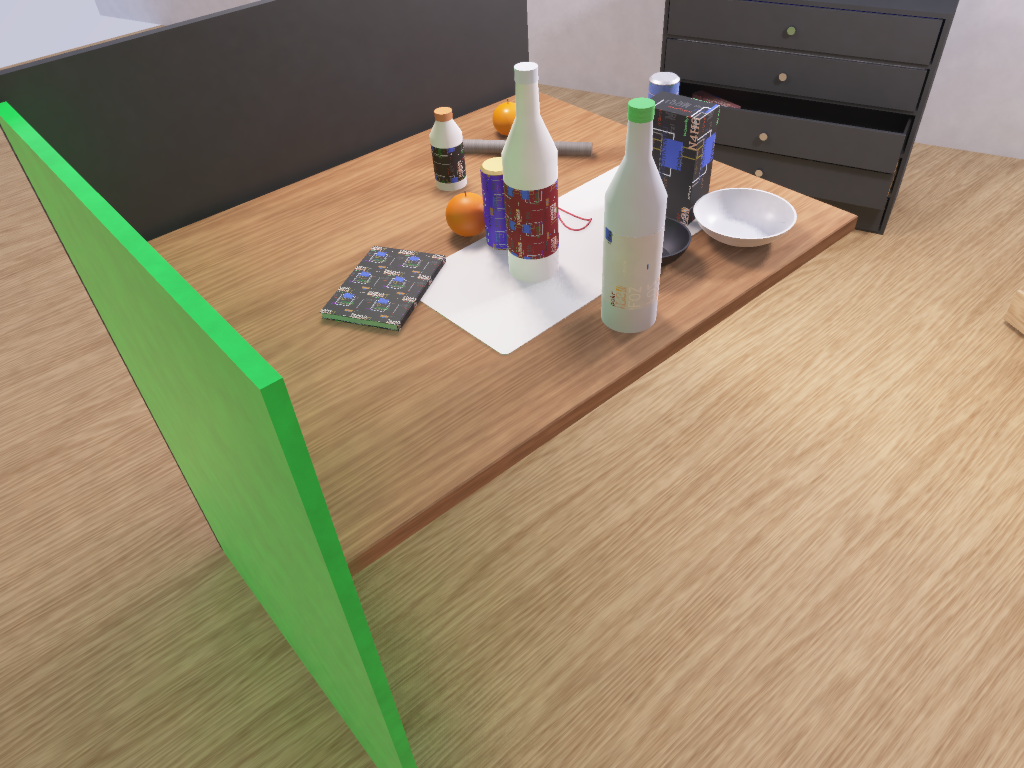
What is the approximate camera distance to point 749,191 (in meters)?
1.226

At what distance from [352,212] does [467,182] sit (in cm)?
21.4

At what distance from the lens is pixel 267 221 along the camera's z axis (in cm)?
131.0

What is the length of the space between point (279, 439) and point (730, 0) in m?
2.292

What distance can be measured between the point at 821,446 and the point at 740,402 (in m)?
0.234

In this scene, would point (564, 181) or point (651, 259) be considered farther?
point (564, 181)

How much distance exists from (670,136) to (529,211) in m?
0.274

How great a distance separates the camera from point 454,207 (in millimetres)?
1195

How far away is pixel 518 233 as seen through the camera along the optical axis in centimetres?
108.2

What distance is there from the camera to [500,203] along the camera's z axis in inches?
44.95

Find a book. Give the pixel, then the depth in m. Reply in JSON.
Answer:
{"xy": [384, 288], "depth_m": 1.121}

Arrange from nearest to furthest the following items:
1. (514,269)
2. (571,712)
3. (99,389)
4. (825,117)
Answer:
(514,269)
(571,712)
(99,389)
(825,117)

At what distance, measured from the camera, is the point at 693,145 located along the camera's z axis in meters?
1.137

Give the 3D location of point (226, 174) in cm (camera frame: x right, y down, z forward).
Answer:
(-49.8, -36.5, 133.3)

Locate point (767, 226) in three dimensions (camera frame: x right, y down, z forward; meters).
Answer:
(0.401, -0.247, 1.201)

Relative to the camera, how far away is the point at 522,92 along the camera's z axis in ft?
3.169

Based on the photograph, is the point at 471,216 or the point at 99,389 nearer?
the point at 471,216

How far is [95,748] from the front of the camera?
4.751 feet
